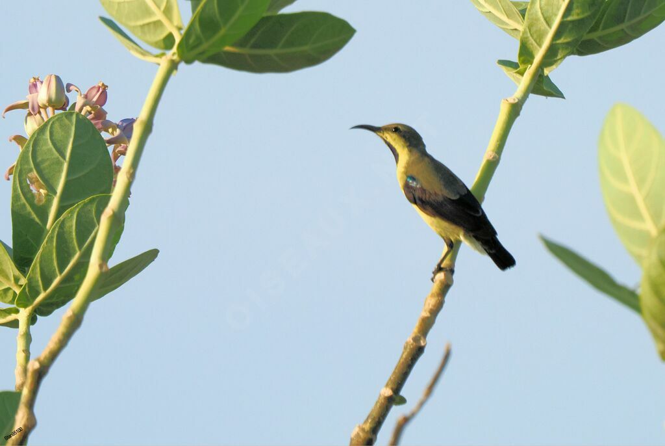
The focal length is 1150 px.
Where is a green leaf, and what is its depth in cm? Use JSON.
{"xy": [60, 178], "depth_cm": 62.7}
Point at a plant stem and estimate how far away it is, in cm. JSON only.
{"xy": [23, 346], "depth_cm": 60.0}
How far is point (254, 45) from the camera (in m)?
0.575
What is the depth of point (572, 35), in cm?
65.6
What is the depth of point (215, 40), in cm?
55.6
